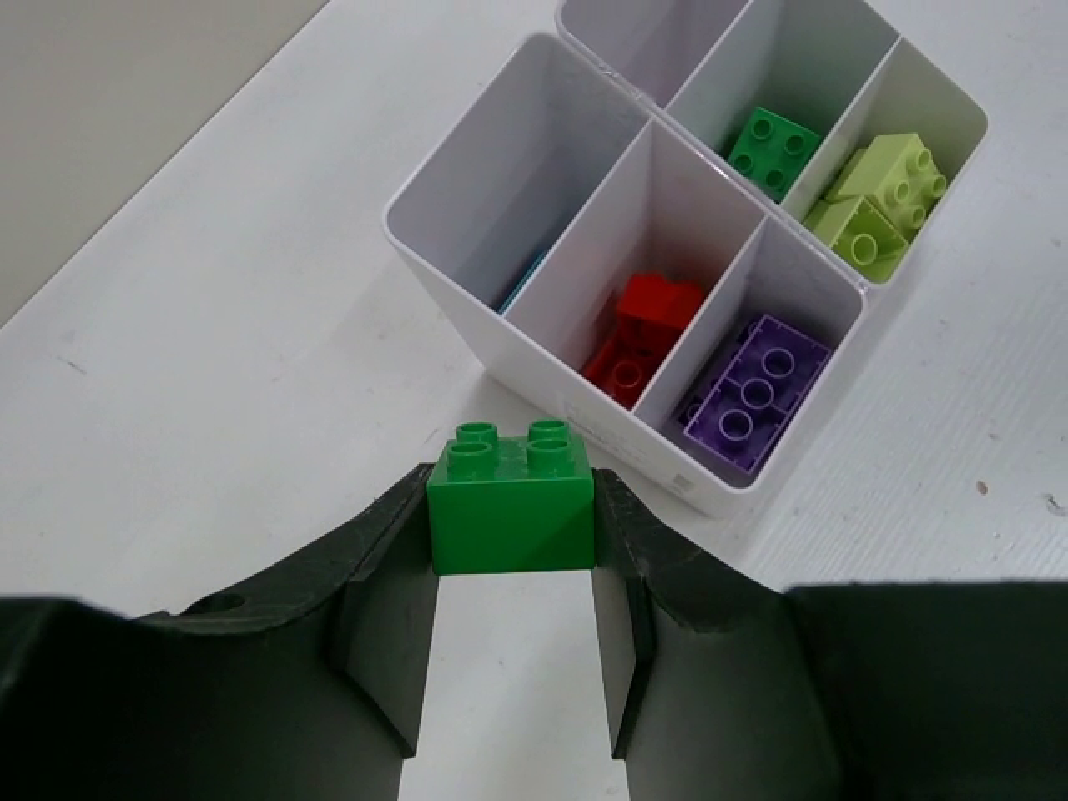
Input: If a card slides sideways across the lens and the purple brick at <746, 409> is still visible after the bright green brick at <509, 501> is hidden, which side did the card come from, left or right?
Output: Left
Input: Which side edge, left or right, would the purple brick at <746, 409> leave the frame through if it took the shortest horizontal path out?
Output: Right
